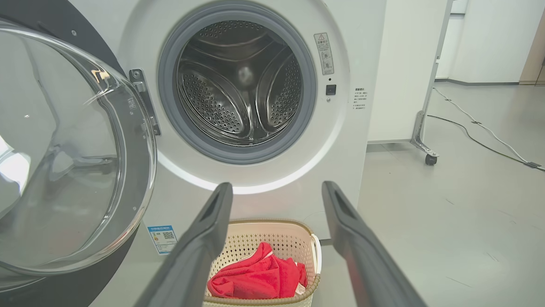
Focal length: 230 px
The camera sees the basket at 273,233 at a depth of 57.1 centimeters.
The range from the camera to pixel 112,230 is 29.3 centimeters.
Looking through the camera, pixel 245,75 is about 76.5 centimeters away.
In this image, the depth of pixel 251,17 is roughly 41.1 centimeters.
